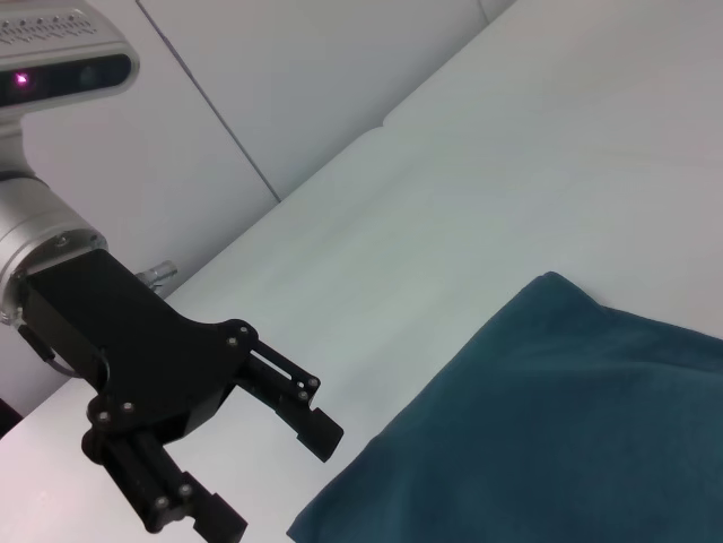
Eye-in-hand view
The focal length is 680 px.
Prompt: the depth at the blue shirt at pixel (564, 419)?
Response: Looks like 0.388 m.

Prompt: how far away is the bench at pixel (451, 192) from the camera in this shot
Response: Approximately 0.655 m.

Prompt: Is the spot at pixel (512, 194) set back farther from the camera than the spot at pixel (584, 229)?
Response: yes

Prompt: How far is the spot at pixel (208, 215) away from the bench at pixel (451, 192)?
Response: It comes to 0.337 m.

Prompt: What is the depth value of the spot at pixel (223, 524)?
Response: Close to 0.274 m.

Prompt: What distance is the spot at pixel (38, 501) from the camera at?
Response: 0.619 m from the camera.

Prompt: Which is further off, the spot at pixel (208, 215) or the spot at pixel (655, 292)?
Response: The spot at pixel (208, 215) is the farther one.

